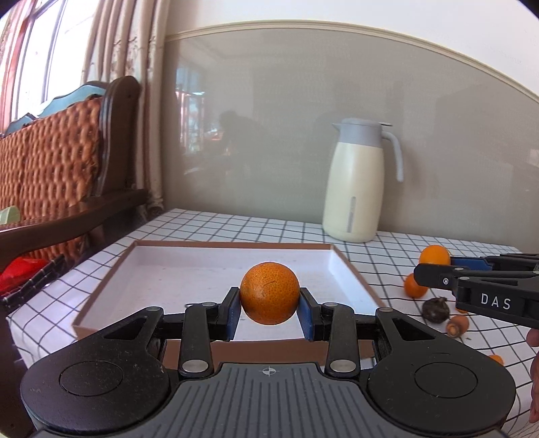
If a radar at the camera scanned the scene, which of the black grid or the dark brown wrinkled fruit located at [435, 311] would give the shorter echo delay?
The dark brown wrinkled fruit

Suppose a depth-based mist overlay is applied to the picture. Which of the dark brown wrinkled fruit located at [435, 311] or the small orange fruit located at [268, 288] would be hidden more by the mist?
The dark brown wrinkled fruit

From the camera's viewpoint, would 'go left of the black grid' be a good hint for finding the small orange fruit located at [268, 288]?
Yes

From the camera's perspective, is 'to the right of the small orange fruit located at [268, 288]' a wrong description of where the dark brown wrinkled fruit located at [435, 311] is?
No

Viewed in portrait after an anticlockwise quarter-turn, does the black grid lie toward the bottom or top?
Top

